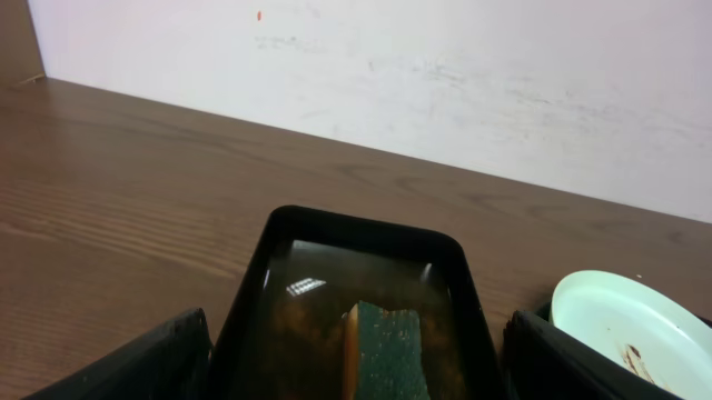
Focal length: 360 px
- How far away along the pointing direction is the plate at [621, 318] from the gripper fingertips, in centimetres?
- 19.1 centimetres forward.
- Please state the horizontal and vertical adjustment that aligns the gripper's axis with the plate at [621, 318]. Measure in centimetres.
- Move 25.5 centimetres to the right and 18.2 centimetres down.
